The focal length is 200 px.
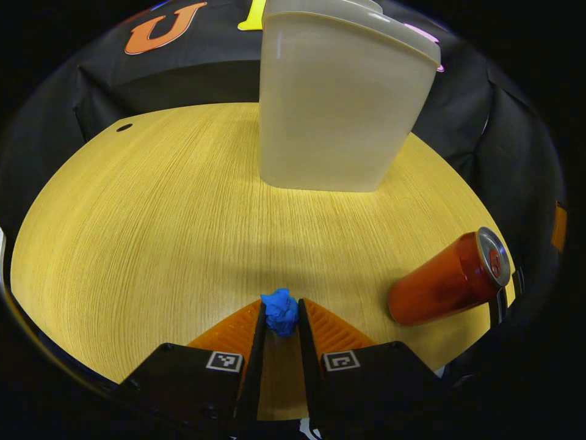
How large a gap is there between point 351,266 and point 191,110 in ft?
1.80

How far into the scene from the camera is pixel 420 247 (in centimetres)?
20.5

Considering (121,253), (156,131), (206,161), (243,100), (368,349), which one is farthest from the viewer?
(243,100)

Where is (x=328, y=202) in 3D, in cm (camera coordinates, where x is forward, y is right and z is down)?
(23.0, 4.3, -2.4)

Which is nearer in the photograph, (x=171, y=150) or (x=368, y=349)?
(x=368, y=349)

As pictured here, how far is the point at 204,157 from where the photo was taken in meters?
0.26

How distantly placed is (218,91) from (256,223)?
1.630 feet

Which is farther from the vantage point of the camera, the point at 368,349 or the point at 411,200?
the point at 411,200

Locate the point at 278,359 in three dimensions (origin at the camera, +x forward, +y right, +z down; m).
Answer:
(0.117, -0.011, 0.127)

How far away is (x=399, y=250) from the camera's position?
0.20 metres

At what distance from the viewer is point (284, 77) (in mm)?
118

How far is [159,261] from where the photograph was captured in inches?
5.88

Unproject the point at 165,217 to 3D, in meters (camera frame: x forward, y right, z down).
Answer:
(0.181, -0.140, -0.004)

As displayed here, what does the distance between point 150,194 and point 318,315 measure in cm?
24.0

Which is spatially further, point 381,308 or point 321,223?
point 321,223

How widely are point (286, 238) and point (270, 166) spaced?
0.09 m

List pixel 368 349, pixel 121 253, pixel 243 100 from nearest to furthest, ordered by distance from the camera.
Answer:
pixel 368 349 < pixel 121 253 < pixel 243 100

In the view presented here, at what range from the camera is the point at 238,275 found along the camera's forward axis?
159mm

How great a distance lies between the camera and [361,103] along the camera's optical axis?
139 millimetres

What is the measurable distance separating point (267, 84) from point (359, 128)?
10.0cm

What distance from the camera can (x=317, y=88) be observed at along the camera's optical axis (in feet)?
0.42

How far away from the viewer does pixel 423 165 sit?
356 mm

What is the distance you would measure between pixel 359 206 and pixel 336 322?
0.551 feet
